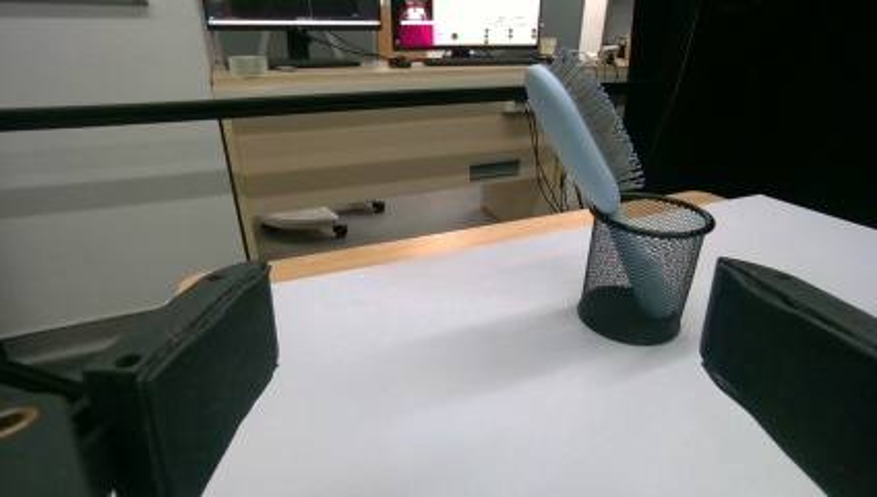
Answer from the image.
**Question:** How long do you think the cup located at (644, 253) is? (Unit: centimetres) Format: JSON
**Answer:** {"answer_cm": 12.5}

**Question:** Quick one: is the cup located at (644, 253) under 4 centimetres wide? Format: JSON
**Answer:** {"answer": false}

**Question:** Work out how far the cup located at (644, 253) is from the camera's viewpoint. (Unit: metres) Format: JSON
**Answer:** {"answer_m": 0.318}

